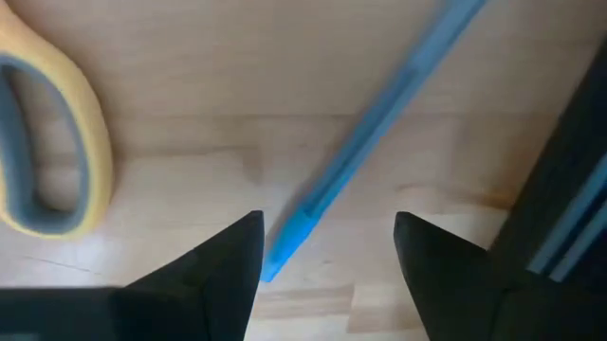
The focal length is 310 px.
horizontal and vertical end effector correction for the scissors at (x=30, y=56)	7.8 centimeters left; 5.6 centimeters up
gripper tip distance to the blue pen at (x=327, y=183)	1.4 centimeters
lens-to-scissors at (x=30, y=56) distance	7.5 centimeters
